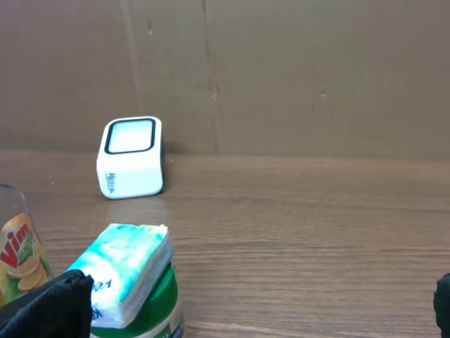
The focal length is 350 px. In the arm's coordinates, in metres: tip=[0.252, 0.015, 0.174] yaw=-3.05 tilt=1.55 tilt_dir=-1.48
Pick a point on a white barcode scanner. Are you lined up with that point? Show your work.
White barcode scanner: at (130, 164)
Where the gripper would land if it went straight down: below the image
Offset right in the image ≈ -0.209 m
Offset up in the image ≈ 0.371 m
Image right, in the arm's axes = (cos(yaw), sin(yaw)) = (cos(-3.05), sin(-3.05)) = (-0.996, -0.091)
Image up, in the arm's axes = (-sin(yaw), cos(yaw)) = (0.091, -0.996)
Move = offset right · image right + offset up · image up = -0.209 · (-0.996, -0.091) + 0.371 · (0.091, -0.996) = (0.242, -0.350) m
Goal = tip + move = (0.252, 0.015) + (0.242, -0.350) = (0.494, -0.335) m
Length of the move = √(0.242² + (-0.350)²) = 0.426 m
Lined up (within 0.02 m)? 0.426 ≥ 0.02, so no
